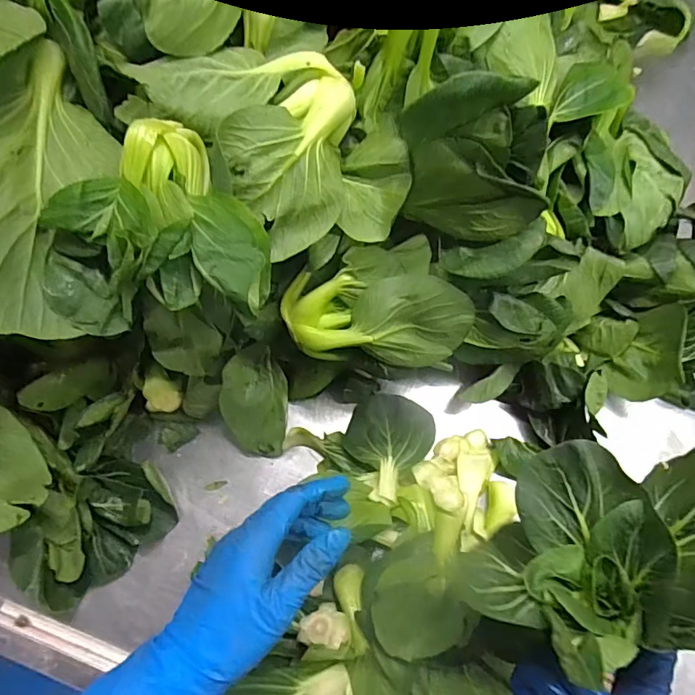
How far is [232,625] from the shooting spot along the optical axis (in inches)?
10.73

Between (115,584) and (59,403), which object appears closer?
(59,403)

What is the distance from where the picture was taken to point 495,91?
0.279 metres

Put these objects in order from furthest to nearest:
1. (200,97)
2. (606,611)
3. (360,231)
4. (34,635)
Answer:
(34,635), (360,231), (200,97), (606,611)

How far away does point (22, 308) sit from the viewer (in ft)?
0.968

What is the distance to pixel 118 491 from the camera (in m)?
0.421

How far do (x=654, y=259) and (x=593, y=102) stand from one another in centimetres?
13.5

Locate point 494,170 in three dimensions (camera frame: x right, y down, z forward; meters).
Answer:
(0.093, -0.111, 0.320)

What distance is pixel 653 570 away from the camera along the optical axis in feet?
0.856

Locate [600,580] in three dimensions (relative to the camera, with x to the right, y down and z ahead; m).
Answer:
(0.143, 0.132, 0.288)

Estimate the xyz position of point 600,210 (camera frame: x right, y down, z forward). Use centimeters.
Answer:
(18.9, -10.2, 37.9)

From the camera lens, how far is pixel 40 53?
1.050 ft

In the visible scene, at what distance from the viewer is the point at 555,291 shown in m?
0.415

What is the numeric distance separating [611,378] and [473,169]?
25.3cm

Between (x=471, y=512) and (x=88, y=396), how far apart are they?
32.3 centimetres

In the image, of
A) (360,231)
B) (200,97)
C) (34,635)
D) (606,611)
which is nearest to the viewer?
(606,611)

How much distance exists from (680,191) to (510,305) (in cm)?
17.3

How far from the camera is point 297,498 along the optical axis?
0.323m

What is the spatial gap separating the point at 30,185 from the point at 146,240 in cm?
8.9

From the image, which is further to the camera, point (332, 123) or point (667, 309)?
point (667, 309)

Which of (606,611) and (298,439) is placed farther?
(298,439)

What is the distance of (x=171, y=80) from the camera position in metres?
0.310

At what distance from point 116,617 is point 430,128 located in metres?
0.441
